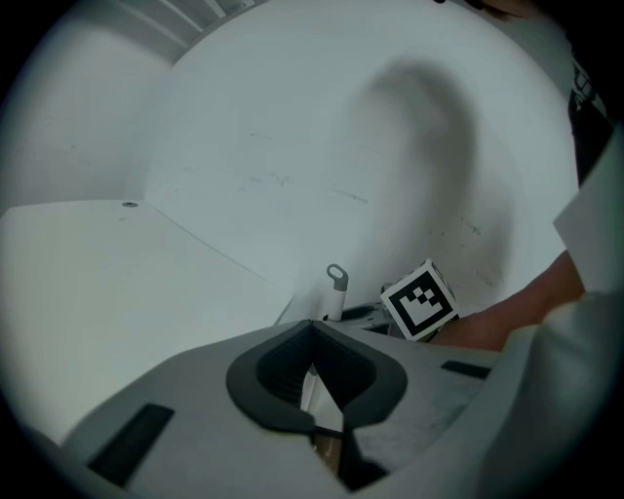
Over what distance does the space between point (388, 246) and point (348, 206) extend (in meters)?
0.113

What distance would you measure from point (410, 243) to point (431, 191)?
11.4 centimetres

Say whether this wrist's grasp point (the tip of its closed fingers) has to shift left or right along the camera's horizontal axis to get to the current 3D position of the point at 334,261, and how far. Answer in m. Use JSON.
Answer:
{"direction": "right", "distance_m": 0.039}

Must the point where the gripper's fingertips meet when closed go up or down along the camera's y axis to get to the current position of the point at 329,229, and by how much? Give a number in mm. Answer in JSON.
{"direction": "up", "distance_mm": 93}

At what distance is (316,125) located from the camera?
0.258 m

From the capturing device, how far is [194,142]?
330 millimetres

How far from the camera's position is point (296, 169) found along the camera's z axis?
0.934ft

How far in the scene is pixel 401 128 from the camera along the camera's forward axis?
8.79 inches

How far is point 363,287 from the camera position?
0.983 feet

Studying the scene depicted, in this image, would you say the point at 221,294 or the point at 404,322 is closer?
the point at 404,322

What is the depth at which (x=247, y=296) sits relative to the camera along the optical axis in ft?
0.880

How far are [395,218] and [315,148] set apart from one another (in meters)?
0.215

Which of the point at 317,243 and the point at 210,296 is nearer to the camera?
the point at 210,296

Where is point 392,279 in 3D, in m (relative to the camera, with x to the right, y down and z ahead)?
(0.168, 0.064, 0.283)

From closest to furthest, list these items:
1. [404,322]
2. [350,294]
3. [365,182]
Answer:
[404,322], [365,182], [350,294]

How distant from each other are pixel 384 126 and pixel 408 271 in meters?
0.305

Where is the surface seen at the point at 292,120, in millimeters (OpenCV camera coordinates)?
(-43, -288, 266)

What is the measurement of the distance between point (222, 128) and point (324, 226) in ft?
1.306

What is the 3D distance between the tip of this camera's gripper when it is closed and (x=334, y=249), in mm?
199

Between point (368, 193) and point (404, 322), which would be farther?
point (368, 193)

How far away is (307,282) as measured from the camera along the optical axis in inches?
12.78

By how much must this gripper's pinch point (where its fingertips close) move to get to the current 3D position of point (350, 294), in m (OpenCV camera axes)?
(0.076, 0.047, 0.199)

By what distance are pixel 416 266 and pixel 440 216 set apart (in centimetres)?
11.4

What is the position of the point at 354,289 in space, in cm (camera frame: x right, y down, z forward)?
(9.1, 8.9, 30.5)

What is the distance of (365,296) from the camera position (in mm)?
303

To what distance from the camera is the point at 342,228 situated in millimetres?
287

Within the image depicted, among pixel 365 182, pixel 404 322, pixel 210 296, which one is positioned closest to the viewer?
pixel 404 322
